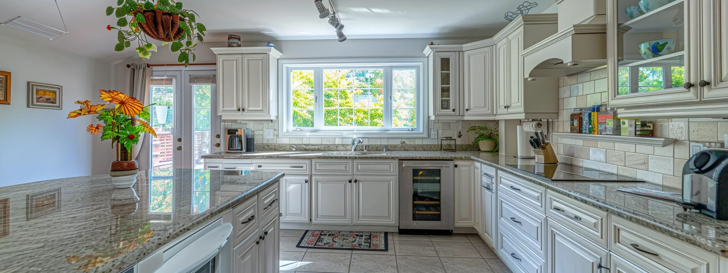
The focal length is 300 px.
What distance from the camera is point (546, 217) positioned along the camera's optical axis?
1781mm

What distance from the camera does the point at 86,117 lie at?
4079 millimetres

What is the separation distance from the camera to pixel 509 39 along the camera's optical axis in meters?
2.89

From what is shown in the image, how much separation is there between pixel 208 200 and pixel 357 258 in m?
1.72

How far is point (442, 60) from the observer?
3540 millimetres

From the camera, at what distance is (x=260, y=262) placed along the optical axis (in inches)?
66.9

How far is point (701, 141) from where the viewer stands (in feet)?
4.82

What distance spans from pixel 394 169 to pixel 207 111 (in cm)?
267

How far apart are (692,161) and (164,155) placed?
4940 mm

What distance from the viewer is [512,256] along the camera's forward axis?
2.28m

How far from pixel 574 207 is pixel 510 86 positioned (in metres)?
1.66

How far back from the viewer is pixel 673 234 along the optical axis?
1002 millimetres

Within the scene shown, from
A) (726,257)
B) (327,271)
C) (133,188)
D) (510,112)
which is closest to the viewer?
(726,257)

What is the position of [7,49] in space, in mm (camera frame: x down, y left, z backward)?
(-935, 3828, -3230)

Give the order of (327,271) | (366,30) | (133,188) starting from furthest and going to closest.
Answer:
(366,30) > (327,271) > (133,188)

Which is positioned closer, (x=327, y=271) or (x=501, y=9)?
(x=327, y=271)

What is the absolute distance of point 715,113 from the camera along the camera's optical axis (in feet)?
3.74

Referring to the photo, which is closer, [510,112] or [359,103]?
[510,112]

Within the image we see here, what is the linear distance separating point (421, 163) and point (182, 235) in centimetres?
250

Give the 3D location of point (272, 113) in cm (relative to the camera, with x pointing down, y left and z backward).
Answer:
(-28, 114, -373)

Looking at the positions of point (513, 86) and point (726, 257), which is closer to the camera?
point (726, 257)

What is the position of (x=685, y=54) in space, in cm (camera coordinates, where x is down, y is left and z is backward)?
(-33, -130, -121)

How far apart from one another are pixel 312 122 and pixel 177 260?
3.20 m
